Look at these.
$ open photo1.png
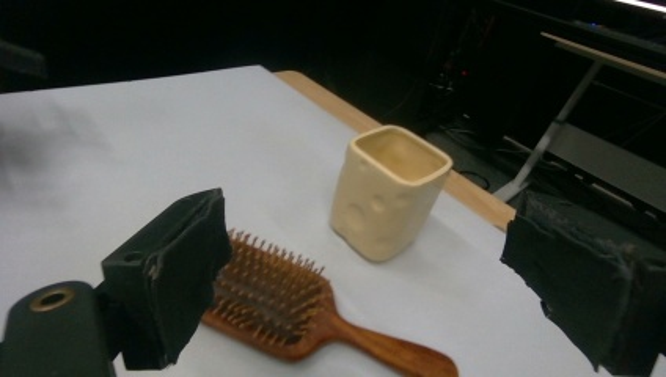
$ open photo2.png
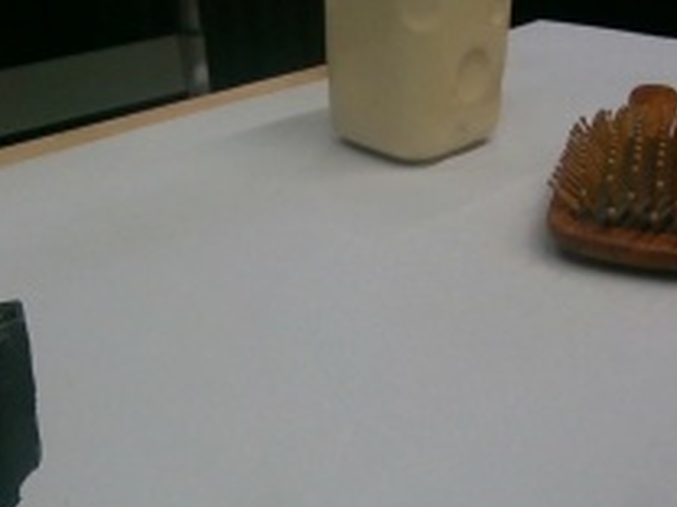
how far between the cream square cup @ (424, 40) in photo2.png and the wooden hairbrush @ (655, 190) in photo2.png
14.0 centimetres.
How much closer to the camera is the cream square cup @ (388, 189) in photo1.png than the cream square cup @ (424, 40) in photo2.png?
7.6 centimetres.
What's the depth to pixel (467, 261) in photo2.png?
31.0 centimetres.
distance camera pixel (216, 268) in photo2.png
31.2 centimetres.
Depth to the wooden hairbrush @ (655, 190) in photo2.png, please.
29.9 centimetres.
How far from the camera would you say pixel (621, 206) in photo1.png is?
176.4 centimetres.
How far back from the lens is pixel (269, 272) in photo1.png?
28.7 centimetres.
